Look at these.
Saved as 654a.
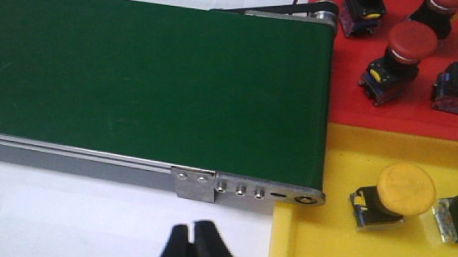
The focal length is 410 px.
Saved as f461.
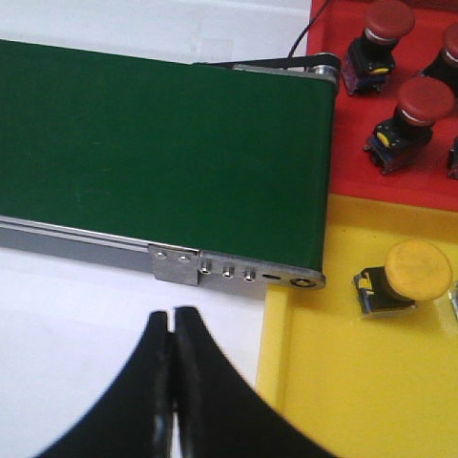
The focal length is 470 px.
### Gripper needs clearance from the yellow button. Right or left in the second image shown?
Left.

